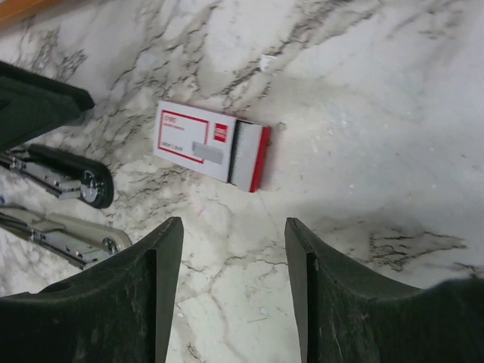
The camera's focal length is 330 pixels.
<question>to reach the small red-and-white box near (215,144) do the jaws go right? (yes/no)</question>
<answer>no</answer>
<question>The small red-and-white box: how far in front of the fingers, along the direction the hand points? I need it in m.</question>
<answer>roughly 0.063 m</answer>
